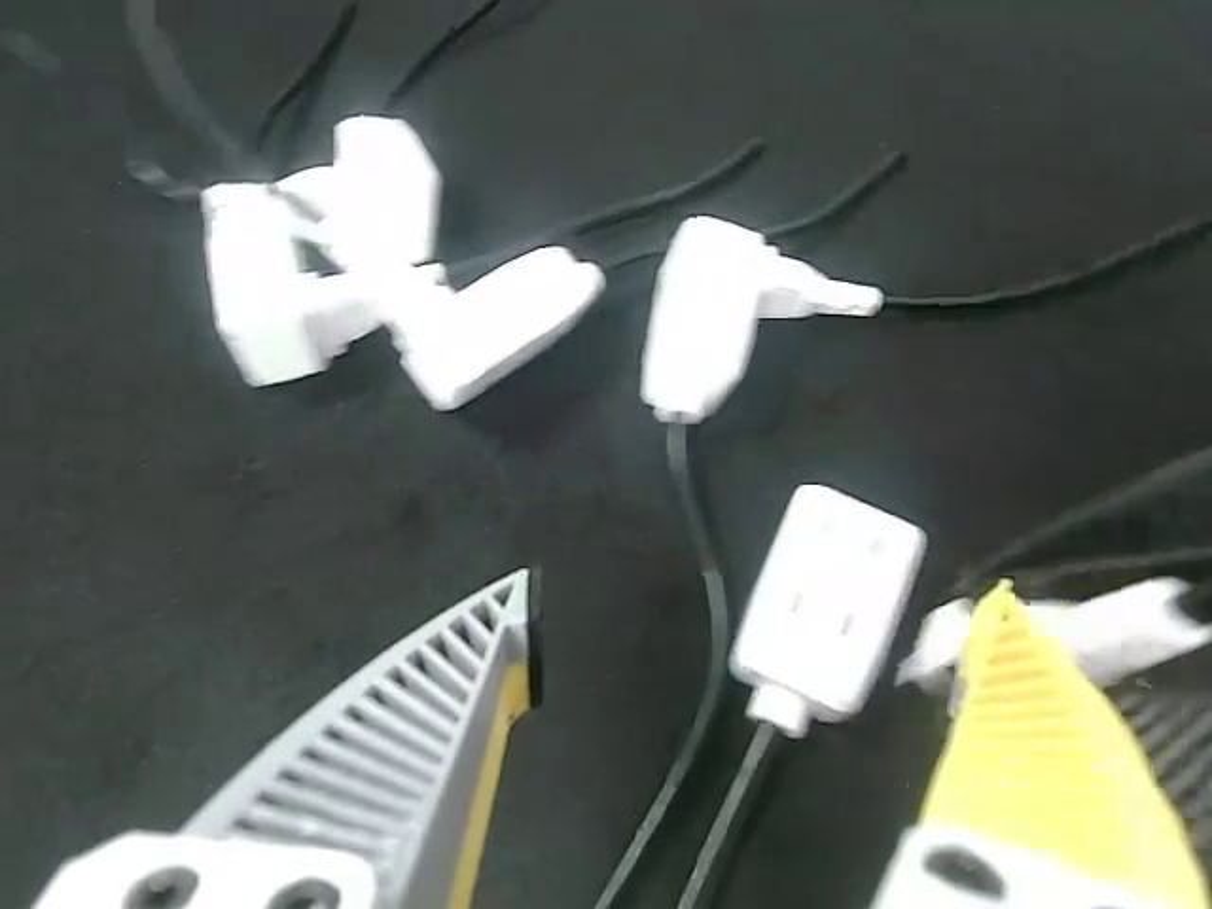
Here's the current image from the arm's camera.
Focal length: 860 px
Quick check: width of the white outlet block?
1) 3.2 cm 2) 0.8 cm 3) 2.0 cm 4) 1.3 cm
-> 1) 3.2 cm
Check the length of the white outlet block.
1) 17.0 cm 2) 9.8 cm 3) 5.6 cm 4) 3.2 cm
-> 3) 5.6 cm
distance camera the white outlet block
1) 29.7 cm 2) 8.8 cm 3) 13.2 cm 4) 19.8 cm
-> 4) 19.8 cm
